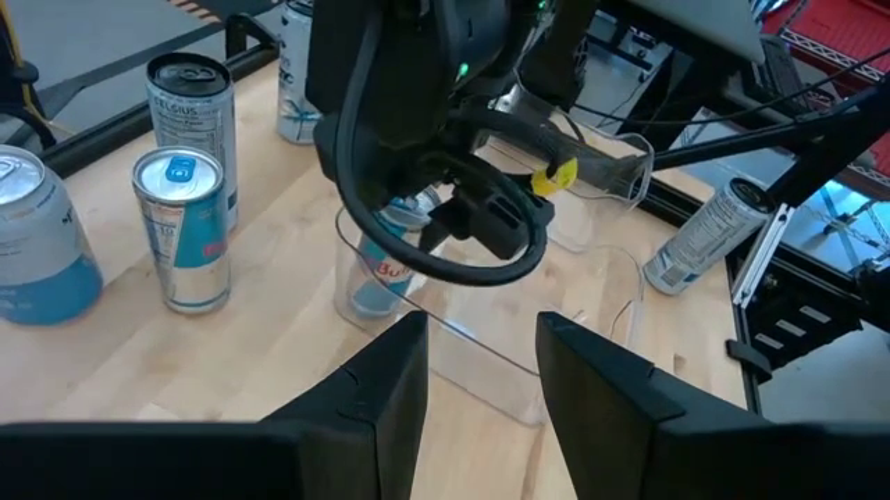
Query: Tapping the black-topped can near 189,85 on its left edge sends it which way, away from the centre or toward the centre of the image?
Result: toward the centre
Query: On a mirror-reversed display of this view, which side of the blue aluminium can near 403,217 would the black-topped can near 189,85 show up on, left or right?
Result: right
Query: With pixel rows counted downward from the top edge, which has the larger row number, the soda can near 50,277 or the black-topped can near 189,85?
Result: the soda can
